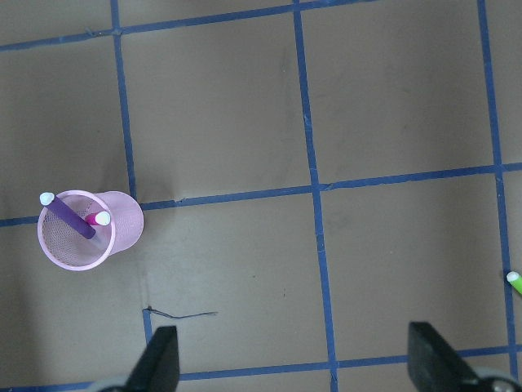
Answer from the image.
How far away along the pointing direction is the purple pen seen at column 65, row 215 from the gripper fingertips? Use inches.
~10.2 in

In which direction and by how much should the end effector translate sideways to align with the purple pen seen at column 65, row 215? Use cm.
Left 23.0 cm

